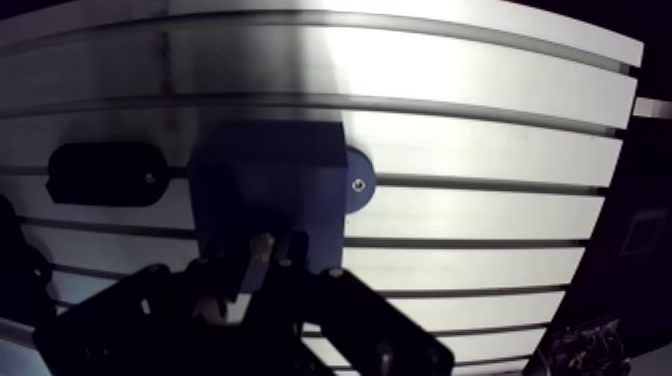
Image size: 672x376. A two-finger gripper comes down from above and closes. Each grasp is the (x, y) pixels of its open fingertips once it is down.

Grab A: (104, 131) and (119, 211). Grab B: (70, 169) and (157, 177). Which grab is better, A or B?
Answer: A

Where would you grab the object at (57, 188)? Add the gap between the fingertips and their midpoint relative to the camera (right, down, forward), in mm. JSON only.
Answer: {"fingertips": [[101, 121], [121, 219]], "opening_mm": 77, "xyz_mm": [-157, -18, 239]}

